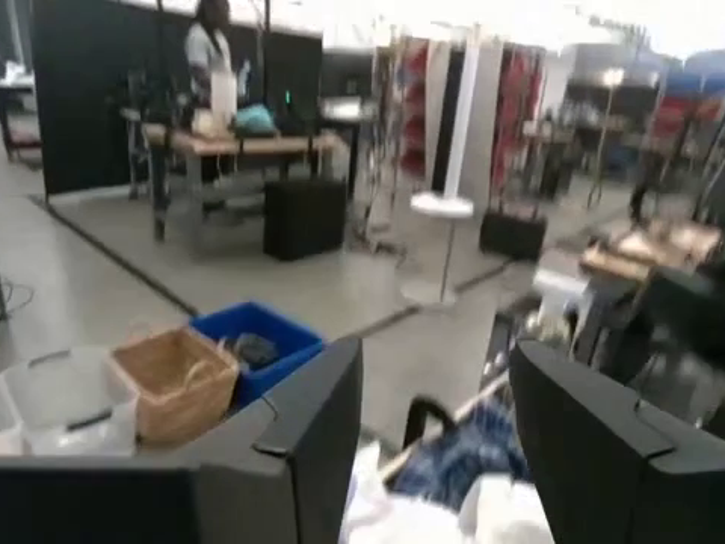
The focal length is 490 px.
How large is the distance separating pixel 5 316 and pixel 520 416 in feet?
11.102

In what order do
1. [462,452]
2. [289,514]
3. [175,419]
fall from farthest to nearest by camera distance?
[175,419] → [462,452] → [289,514]

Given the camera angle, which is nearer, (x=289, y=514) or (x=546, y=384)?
(x=289, y=514)

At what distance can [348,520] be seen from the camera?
400 millimetres

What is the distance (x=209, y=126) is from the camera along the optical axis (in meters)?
3.576

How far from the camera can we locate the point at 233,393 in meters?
2.055

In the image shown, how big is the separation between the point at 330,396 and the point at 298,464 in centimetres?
1.6

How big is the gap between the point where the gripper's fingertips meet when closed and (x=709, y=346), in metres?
0.284

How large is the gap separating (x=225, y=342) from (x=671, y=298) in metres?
2.310

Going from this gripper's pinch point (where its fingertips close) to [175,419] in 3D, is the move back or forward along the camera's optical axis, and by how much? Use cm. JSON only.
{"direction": "forward", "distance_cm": 172.5}

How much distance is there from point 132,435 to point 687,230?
2.561 metres

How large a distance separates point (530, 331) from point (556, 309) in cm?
5.4

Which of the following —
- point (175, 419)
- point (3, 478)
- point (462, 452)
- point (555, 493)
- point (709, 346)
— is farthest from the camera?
point (175, 419)

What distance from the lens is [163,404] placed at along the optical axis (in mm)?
1772

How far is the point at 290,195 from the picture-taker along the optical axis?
371.6 cm

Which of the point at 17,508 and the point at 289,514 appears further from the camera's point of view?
the point at 289,514

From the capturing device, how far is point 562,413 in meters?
0.076

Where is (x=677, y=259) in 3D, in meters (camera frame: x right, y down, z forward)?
(1.235, -0.051, 1.824)

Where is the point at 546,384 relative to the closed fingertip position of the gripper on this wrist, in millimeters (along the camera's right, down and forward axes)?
(14, -1, -26)

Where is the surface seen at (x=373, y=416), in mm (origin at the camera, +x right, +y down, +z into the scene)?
(55, 664, 2249)

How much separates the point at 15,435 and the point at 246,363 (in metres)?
0.862

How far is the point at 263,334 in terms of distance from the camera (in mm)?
2487

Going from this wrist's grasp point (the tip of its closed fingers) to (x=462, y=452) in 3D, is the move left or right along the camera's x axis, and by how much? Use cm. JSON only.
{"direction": "right", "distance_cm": 10.6}

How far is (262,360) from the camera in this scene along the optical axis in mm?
2287

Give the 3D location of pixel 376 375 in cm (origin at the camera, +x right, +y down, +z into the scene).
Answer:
(7.8, 54.0, 255.4)

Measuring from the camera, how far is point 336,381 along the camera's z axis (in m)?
0.081

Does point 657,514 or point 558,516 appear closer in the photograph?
point 657,514
